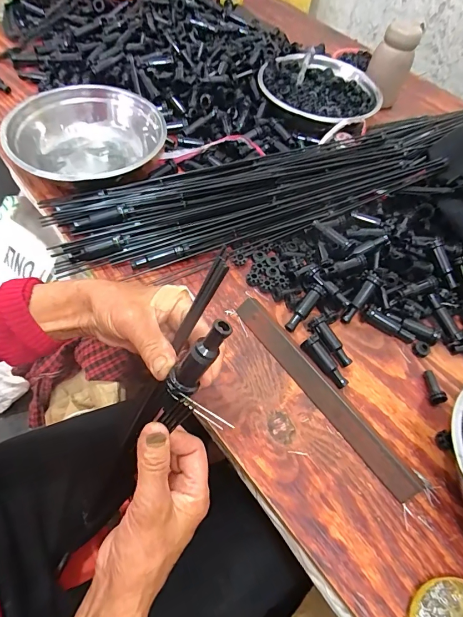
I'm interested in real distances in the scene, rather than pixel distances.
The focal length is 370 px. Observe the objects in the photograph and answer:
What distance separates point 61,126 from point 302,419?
0.60m

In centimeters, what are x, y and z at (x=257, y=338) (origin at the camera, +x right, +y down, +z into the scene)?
(3.1, 3.6, 44.6)

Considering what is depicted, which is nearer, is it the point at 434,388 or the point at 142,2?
the point at 434,388

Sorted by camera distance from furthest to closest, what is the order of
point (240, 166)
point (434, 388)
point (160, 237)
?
point (240, 166) > point (160, 237) > point (434, 388)

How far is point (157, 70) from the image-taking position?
68.6 centimetres

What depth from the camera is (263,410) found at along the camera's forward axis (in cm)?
40.0

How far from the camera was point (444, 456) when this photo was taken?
39.2 cm

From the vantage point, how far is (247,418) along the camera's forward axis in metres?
0.39

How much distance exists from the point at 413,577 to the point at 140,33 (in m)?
0.96

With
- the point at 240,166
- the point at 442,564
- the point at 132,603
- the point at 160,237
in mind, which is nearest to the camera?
the point at 132,603

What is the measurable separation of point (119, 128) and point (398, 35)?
22.54 inches

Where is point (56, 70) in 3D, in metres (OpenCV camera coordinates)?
(-0.333, -0.453, 0.709)

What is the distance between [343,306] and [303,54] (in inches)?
23.00

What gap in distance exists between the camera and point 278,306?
0.48 metres

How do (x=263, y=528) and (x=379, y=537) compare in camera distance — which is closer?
(x=379, y=537)

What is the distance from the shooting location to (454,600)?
0.32 meters

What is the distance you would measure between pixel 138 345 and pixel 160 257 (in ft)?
0.71

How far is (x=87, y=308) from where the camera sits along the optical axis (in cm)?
32.9

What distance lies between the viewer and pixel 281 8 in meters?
1.17

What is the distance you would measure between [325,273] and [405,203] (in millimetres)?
237

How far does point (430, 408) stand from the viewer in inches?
16.68

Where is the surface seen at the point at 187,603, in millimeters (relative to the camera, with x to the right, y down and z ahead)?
(-46, 310, 391)
